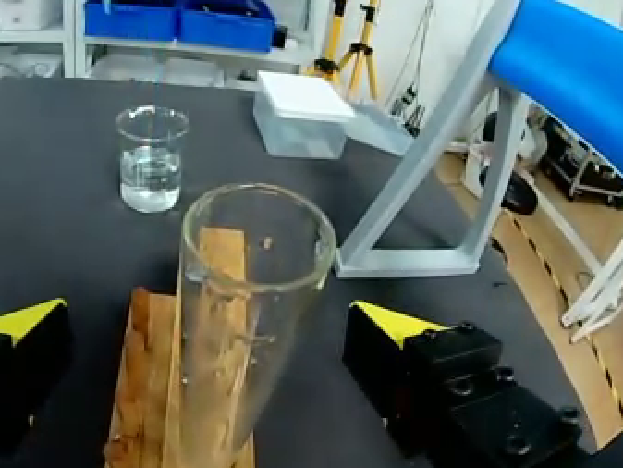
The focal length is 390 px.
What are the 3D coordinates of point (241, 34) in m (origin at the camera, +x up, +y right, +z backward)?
(0.848, -0.272, -1.490)

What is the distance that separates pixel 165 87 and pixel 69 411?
0.517m

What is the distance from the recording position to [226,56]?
1965 mm

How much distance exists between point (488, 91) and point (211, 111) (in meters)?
0.394

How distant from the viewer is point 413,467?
0.747 feet

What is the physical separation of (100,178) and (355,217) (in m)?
0.273

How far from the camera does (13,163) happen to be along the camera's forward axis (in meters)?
0.328

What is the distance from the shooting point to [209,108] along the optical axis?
1.755 feet

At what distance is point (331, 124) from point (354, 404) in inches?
12.83

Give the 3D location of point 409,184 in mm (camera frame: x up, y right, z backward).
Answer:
(36, 76, -294)

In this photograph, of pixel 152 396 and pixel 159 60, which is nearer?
pixel 152 396

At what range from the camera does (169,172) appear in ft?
1.063

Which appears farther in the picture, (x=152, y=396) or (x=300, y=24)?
(x=300, y=24)

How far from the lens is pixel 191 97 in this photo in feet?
1.809

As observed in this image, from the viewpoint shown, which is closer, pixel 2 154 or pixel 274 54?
pixel 2 154

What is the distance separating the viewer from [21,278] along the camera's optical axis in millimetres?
241

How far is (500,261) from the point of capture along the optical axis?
0.427 meters
